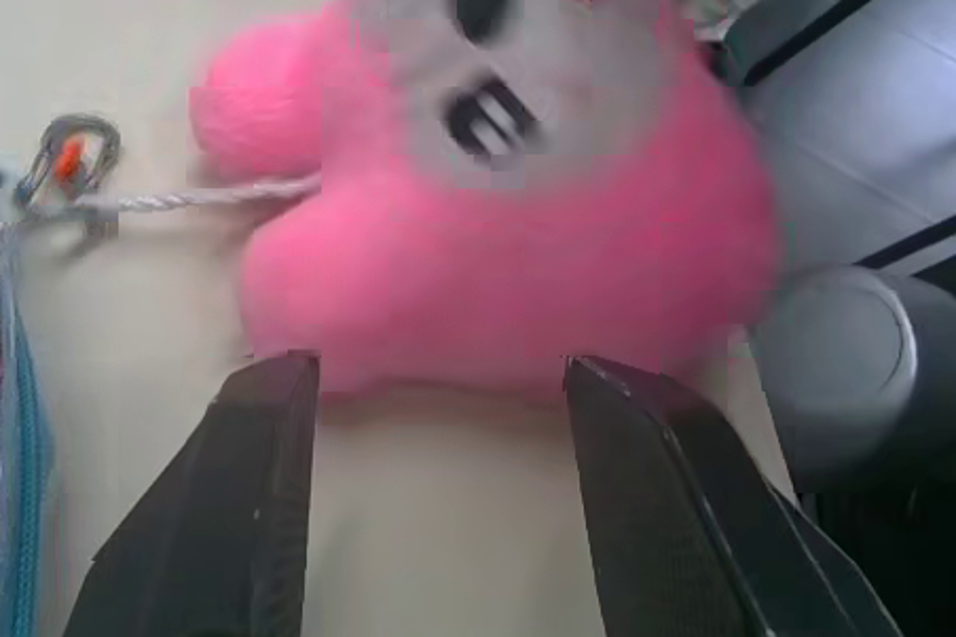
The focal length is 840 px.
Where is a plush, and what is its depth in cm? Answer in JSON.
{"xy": [542, 195], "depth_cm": 14.0}
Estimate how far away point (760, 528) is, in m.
0.065
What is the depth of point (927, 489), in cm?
32.5
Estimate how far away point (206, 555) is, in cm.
6.4
